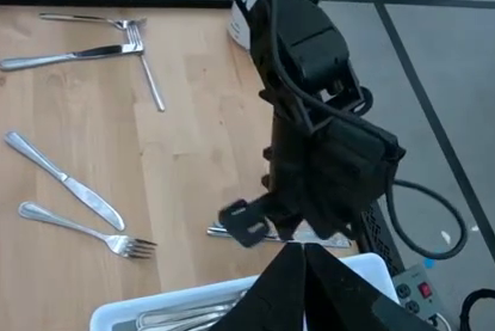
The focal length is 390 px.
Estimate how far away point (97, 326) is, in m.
0.425
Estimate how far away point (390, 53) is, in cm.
213.6
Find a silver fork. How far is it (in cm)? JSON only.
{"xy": [130, 247], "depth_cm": 51.4}
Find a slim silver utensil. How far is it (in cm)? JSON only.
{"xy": [134, 32], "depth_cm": 66.5}
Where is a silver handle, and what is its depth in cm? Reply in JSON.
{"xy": [17, 141], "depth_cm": 53.6}
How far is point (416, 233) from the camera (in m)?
1.666
